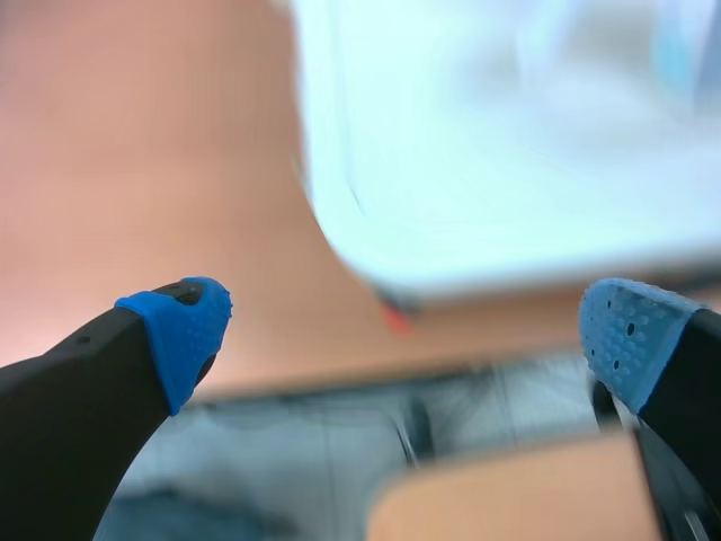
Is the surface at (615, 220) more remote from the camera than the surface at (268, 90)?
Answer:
Nope.
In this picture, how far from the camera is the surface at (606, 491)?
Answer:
14.4 in.
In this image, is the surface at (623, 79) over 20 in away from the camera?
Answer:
Nope.
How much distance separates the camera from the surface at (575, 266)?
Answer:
8.2 in.
